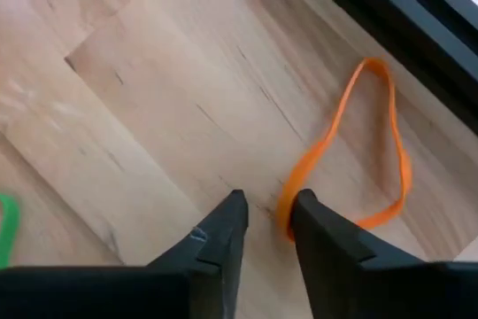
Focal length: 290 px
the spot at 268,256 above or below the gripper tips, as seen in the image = below
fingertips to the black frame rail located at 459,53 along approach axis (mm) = 5
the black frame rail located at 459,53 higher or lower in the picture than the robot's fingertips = higher
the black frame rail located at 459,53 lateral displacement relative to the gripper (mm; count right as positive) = 60
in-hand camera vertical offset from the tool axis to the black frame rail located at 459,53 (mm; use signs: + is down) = -55
